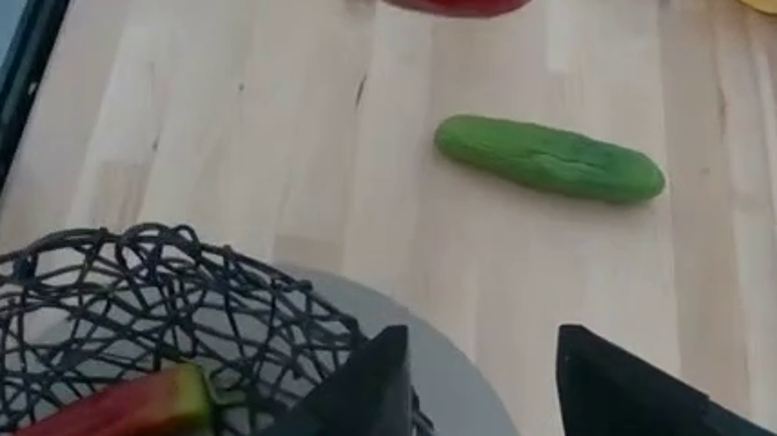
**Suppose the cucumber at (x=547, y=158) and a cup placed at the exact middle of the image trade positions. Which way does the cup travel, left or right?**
Right

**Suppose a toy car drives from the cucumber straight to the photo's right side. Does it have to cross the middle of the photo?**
No

